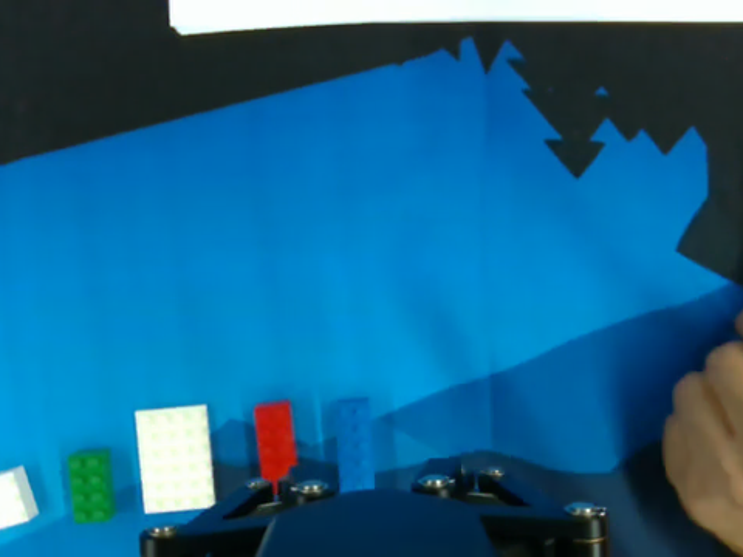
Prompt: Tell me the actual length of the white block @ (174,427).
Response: 2 inches

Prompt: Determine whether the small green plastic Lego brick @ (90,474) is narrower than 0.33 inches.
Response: no

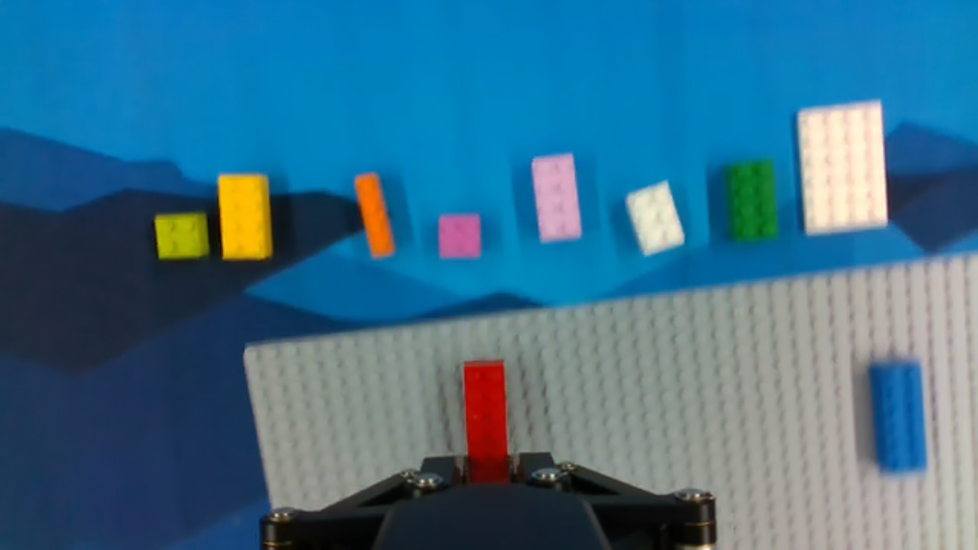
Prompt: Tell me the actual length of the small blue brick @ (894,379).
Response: 2 inches

